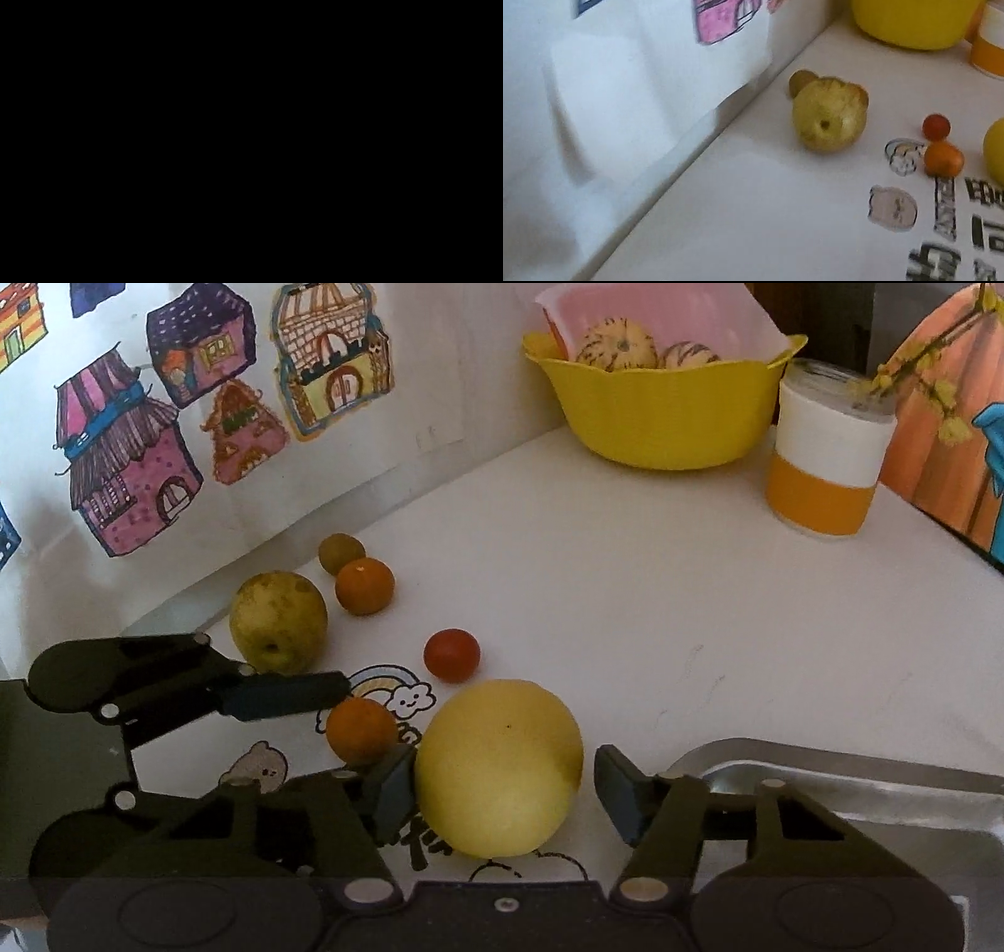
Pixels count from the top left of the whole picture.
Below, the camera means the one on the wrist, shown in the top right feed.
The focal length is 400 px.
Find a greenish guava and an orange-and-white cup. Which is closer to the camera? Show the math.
Greenish guava: at (829, 116), depth ~ 25.3 cm
Orange-and-white cup: at (1001, 37), depth ~ 45.9 cm
Compare the depths: 25.3 < 45.9
Closer: greenish guava
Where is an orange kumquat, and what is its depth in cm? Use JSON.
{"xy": [942, 158], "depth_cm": 27.3}
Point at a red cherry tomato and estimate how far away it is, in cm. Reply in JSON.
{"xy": [937, 125], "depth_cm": 31.9}
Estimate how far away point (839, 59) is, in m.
0.439
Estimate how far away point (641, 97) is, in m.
0.168
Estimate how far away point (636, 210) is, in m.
0.210
